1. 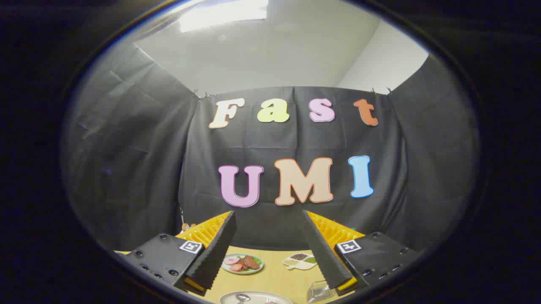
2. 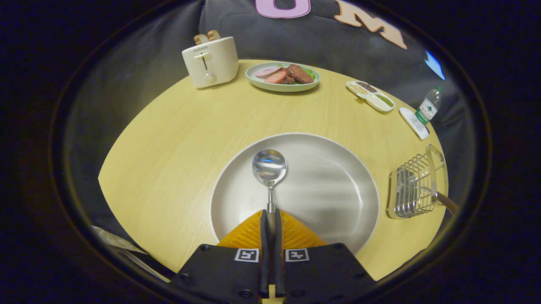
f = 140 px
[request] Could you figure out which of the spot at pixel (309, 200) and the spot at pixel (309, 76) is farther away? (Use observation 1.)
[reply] The spot at pixel (309, 76)
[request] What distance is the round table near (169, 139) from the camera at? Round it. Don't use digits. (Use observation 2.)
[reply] Twenty-three centimetres
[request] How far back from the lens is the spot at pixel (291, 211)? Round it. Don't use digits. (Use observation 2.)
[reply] Sixteen centimetres
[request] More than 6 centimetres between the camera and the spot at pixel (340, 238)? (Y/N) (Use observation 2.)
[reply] Y
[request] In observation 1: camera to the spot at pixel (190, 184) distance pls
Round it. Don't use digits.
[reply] Eighty-seven centimetres
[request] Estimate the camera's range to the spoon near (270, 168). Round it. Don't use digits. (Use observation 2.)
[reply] Eighteen centimetres
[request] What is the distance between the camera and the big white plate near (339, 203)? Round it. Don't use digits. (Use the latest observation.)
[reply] Sixteen centimetres
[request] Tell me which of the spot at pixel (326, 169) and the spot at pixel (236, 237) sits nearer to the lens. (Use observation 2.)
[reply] The spot at pixel (236, 237)
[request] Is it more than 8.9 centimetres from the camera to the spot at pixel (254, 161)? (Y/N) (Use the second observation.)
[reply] Y
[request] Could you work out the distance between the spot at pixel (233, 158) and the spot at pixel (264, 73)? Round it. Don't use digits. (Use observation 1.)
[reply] Two hundred four centimetres
